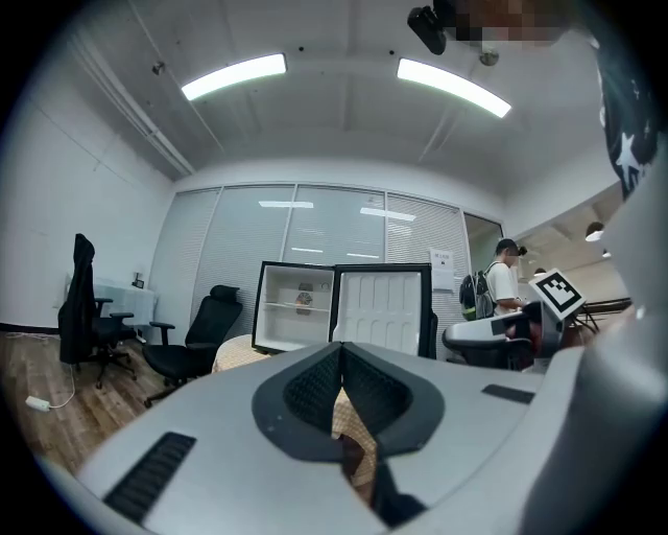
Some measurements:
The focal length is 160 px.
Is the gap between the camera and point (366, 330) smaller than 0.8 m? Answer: yep
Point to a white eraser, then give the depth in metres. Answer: I can't see the white eraser here.
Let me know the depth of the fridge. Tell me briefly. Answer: It's 0.78 m away.
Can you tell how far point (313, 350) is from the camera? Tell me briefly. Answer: 0.10 m or so.
